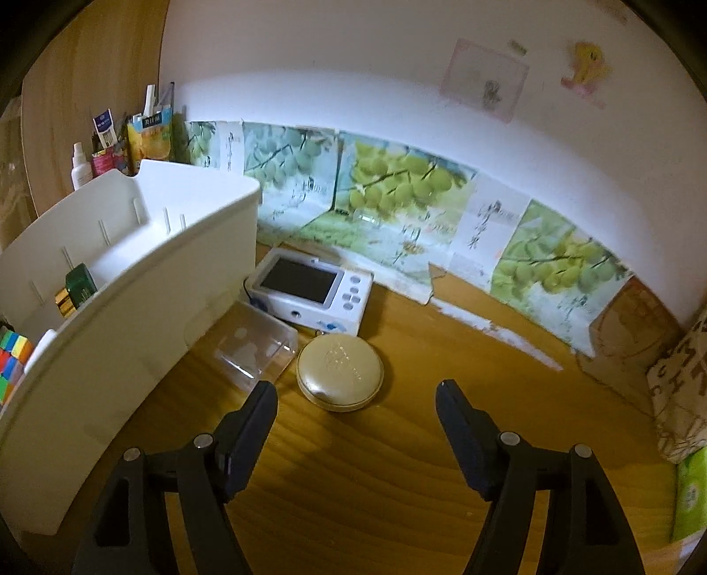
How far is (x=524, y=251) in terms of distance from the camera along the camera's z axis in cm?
26.2

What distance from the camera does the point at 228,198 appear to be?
7.41 inches

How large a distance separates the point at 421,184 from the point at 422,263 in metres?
0.09

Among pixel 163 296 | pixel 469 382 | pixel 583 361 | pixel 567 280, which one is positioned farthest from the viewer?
pixel 567 280

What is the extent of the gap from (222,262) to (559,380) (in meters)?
0.31

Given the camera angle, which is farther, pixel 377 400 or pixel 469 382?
pixel 469 382

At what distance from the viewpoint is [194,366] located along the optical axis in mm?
164

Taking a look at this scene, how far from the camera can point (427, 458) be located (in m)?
0.15

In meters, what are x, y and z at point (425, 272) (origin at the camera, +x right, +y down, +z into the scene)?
(0.071, -0.041, 0.275)

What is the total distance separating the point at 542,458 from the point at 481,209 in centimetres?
26.2

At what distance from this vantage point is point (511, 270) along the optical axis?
11.22 inches

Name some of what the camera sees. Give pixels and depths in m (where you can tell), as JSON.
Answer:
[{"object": "grape posters", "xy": [389, 194], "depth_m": 0.298}, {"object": "white card", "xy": [104, 131]}]

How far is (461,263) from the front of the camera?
0.30m

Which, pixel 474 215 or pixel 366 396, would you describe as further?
pixel 474 215

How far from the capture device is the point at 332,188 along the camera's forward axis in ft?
1.05

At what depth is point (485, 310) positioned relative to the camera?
0.26 meters

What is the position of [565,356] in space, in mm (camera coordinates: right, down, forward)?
(226, 49, 231)

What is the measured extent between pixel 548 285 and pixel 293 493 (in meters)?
0.33
